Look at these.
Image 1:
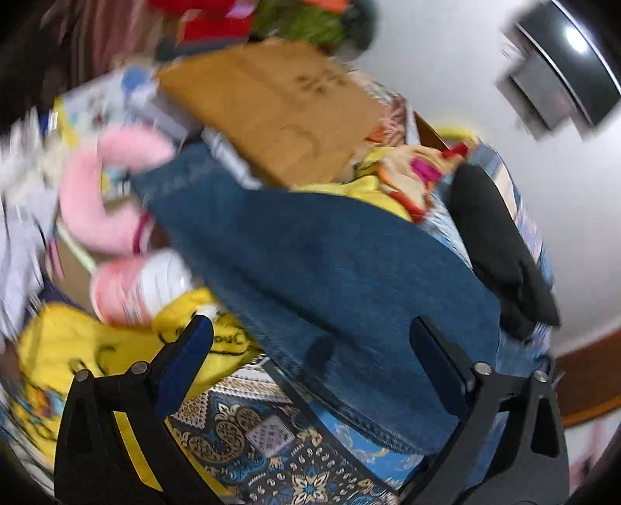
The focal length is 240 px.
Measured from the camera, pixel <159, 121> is 27.5 centimeters away.
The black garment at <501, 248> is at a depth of 20.6 centimeters.
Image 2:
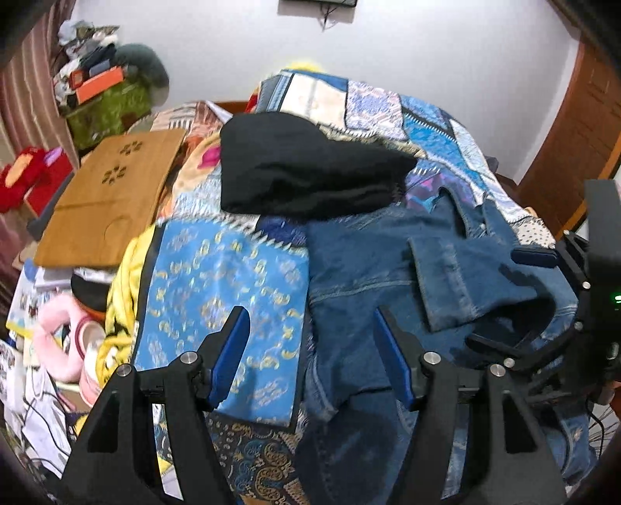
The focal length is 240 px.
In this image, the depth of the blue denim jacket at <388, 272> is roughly 24.2 centimeters.
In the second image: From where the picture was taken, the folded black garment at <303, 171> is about 26.6 centimeters away.
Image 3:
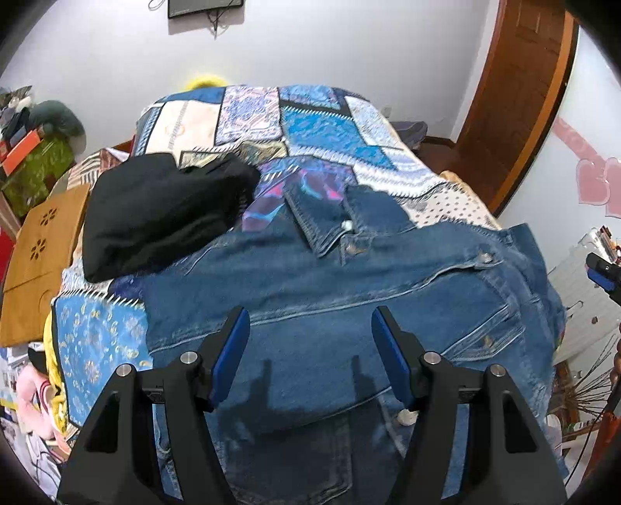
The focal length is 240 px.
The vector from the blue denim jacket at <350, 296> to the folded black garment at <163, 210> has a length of 23.8 centimeters.
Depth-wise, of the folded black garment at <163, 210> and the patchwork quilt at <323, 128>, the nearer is the folded black garment.
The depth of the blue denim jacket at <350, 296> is 24.5 centimeters.
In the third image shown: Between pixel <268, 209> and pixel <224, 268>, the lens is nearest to pixel <224, 268>.
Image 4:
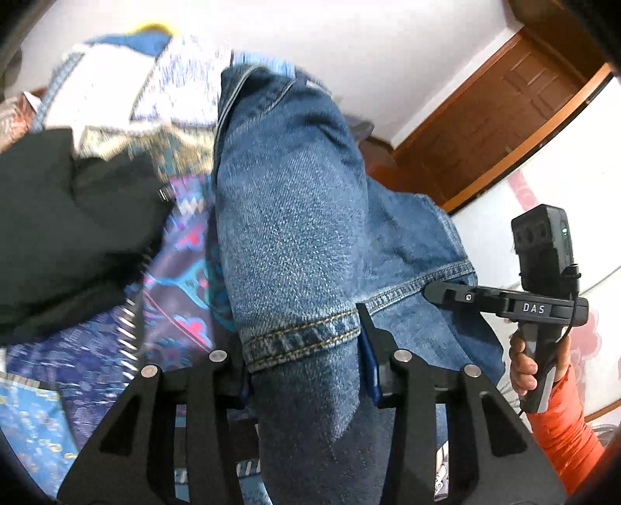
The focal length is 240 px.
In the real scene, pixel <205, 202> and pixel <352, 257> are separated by 18.4 centimeters, point to point.
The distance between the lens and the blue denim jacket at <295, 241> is 10.4 centimeters.
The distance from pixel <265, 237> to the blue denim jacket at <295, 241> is 1.4 centimeters.
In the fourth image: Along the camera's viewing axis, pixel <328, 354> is 8.2 centimeters out.
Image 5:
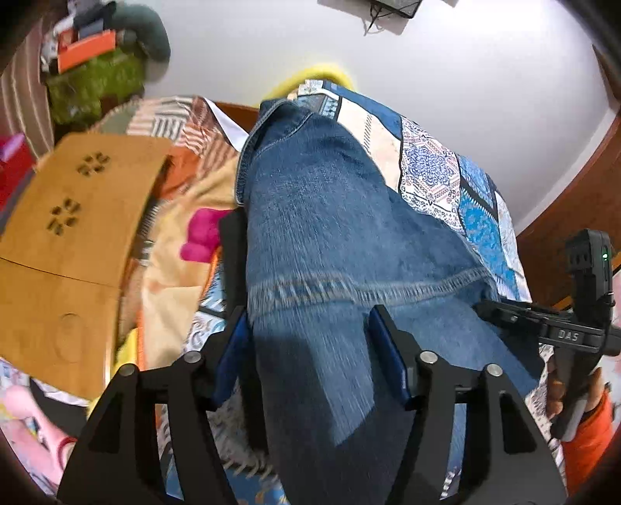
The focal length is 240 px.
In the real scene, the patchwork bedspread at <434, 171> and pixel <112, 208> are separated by 63.1 centimeters, point to point.
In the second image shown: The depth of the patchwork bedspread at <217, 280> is 22.6 centimeters.
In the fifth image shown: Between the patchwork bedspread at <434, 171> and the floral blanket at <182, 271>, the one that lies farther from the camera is the patchwork bedspread.
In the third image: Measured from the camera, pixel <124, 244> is 23.1 centimeters away.
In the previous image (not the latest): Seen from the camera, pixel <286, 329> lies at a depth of 8.5 centimeters.
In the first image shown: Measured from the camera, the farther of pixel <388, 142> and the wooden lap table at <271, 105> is pixel <388, 142>.
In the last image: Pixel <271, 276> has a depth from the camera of 10.6 centimeters.
